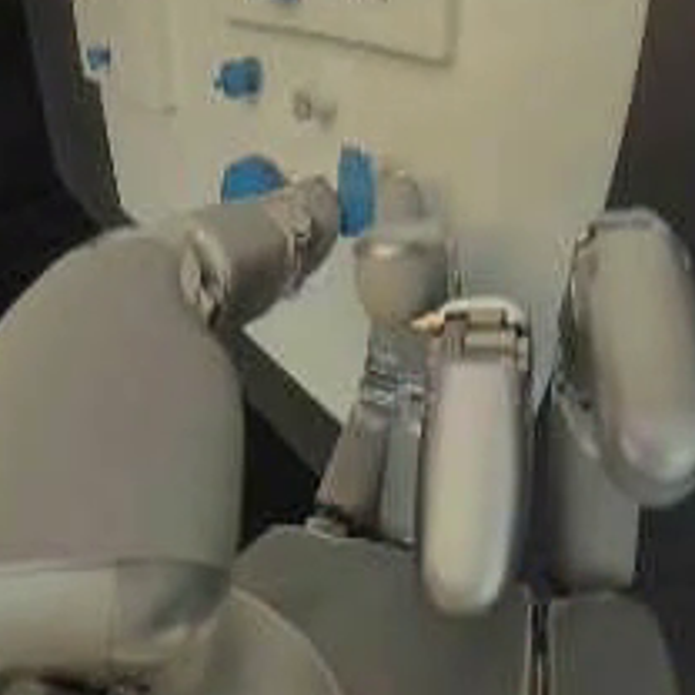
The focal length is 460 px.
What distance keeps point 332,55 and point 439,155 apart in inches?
2.01

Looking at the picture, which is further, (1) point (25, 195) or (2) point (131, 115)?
(1) point (25, 195)

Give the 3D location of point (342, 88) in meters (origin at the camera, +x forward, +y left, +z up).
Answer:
(0.155, 0.001, 0.076)

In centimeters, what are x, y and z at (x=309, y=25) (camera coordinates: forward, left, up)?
(14.4, 1.2, 9.2)

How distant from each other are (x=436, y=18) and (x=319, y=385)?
0.551 ft

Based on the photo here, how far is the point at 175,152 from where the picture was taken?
0.263 metres

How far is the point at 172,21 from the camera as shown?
0.679 ft

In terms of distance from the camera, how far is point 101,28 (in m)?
0.249

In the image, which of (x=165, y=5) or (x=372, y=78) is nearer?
(x=372, y=78)

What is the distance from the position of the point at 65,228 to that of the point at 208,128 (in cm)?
95.7

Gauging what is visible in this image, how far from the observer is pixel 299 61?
0.534ft

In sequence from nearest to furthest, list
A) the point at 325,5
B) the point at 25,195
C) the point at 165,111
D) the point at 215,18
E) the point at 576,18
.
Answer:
the point at 576,18
the point at 325,5
the point at 215,18
the point at 165,111
the point at 25,195

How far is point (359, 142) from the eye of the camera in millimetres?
161

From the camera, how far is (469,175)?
0.137 metres

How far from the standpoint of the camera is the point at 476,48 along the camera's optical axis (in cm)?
11.6

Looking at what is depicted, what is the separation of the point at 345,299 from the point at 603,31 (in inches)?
5.38

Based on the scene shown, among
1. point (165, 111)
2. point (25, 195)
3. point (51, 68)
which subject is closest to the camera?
point (165, 111)

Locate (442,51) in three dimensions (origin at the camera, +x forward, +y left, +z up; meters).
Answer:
(0.118, -0.029, 0.068)

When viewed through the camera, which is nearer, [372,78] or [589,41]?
[589,41]

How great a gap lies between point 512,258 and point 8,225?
1.228m

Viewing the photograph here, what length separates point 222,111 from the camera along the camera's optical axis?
0.212 meters

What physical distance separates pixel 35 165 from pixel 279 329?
3.334 feet

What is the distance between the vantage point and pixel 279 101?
0.180m
